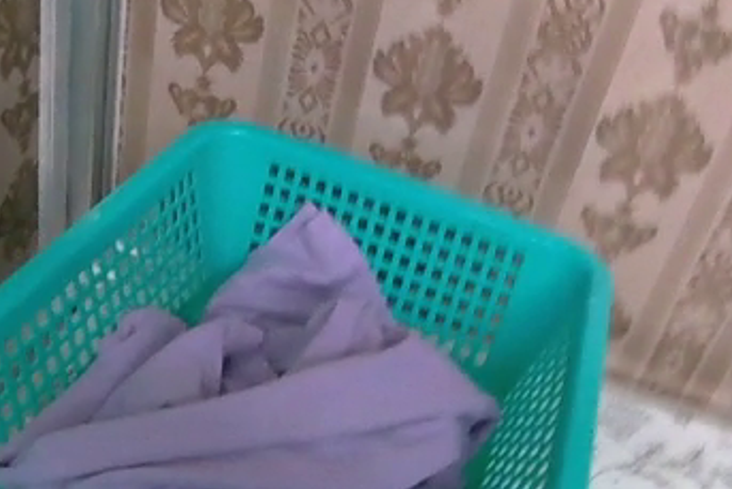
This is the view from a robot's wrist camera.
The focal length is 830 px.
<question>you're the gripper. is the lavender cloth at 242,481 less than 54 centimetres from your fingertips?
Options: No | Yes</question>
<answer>Yes</answer>
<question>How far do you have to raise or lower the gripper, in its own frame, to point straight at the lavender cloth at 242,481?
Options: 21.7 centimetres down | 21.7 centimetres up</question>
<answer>21.7 centimetres down</answer>
